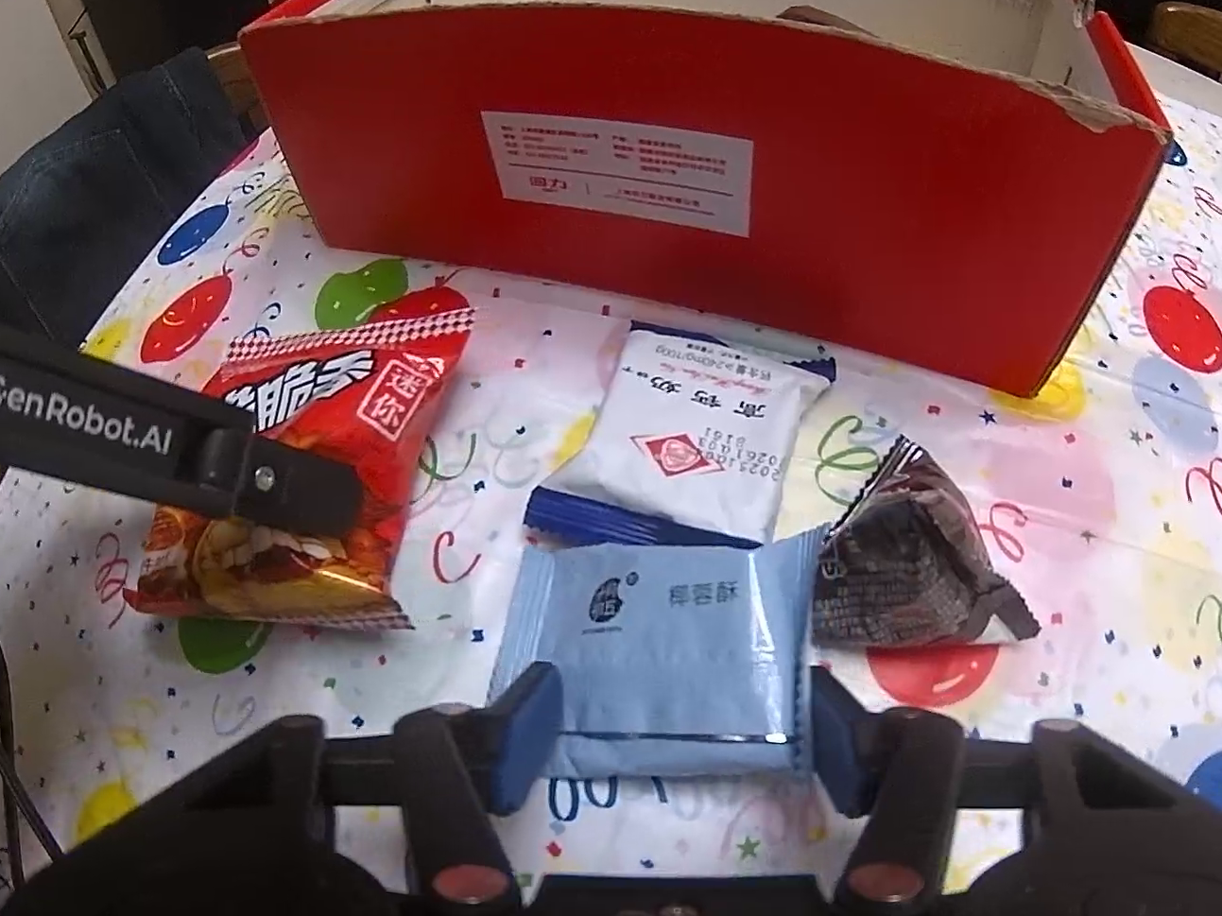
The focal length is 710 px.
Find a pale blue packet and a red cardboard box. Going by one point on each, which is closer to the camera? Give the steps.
Pale blue packet: at (678, 656), depth ≈ 13.7 cm
Red cardboard box: at (583, 93), depth ≈ 16.0 cm
Depths: 13.7 < 16.0
Answer: pale blue packet
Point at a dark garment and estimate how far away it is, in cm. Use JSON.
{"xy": [179, 123], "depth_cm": 37.4}
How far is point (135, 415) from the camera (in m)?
0.084
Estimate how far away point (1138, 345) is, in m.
0.223
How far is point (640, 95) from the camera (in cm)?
15.6
